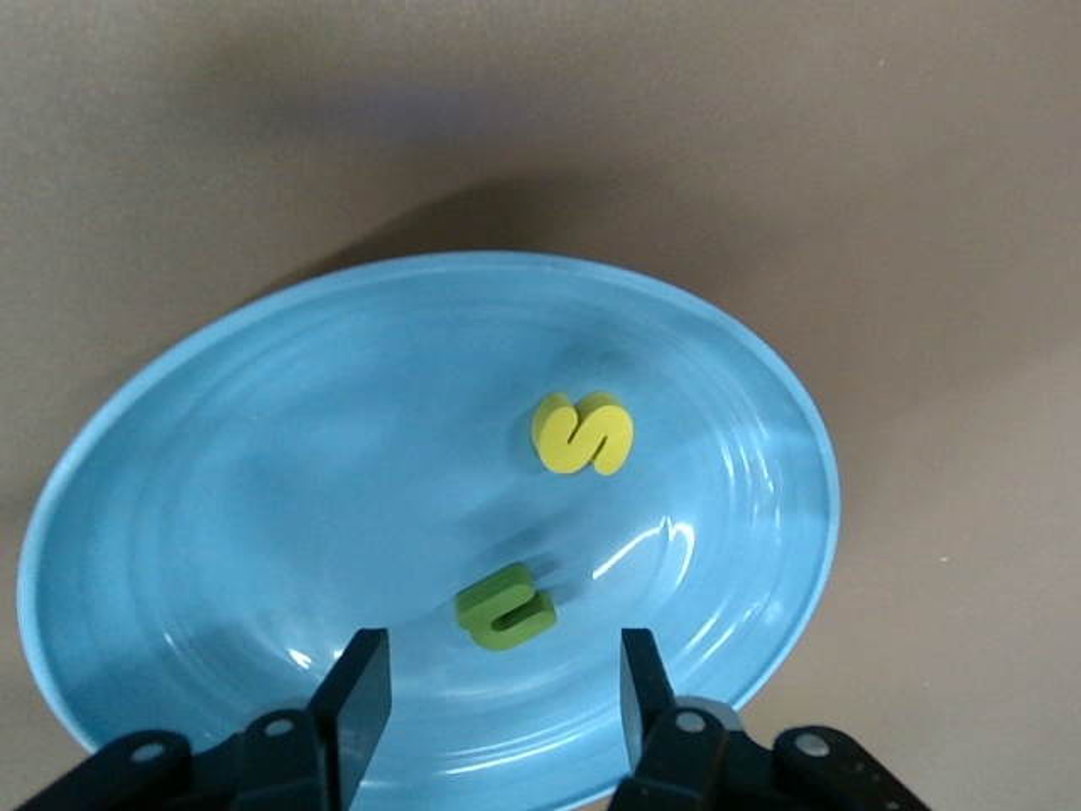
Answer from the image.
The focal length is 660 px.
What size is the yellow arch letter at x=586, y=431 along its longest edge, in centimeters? 2.5 cm.
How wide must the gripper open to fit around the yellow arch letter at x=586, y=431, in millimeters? 17 mm.
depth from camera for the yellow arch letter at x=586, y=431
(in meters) 0.162 m.
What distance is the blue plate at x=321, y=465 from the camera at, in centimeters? 15.5 cm.
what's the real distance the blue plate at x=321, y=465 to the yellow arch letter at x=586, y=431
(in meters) 0.064 m.
